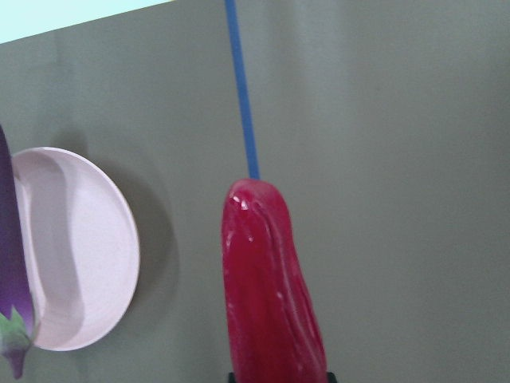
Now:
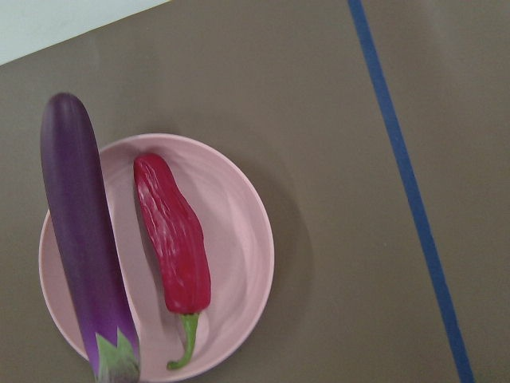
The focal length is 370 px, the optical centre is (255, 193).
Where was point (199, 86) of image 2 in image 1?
[97, 104]
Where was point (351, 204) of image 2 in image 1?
[200, 226]
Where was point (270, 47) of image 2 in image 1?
[157, 80]
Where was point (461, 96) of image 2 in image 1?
[300, 151]
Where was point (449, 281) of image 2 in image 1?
hidden
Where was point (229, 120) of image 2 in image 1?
[117, 138]
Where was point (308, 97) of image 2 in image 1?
[181, 130]
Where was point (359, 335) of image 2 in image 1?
[191, 329]
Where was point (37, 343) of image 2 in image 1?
out of view
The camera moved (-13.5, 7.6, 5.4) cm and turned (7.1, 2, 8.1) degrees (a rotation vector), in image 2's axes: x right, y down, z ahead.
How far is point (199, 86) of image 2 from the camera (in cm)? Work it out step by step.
In image 1: (97, 104)
Lens distortion: small
With the camera's turn undone = (97, 104) rotated by (-7.1, -2, -8.1) degrees = (77, 174)
Parallax in x = 77 - 199 = -122 px
Pixels from centre = 77 - 255 = -178 px
Depth = (focal length · move right - pixels from centre · move ahead) / parallax = (370 · (-13.5) - (-178) · 5.4) / (-122) = (-4995 - (-961.2)) / (-122) = -4033.8 / (-122) = 33.1 cm
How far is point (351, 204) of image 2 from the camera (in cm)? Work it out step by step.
In image 1: (200, 226)
Lens distortion: small
With the camera's turn undone = (200, 226) rotated by (-7.1, -2, -8.1) degrees = (194, 282)
Parallax in x = 194 - 351 = -157 px
Pixels from centre = 194 - 255 = -61 px
Depth = (focal length · move right - pixels from centre · move ahead) / parallax = (370 · (-13.5) - (-61) · 5.4) / (-157) = (-4995 - (-329.4)) / (-157) = -4665.6 / (-157) = 29.7 cm
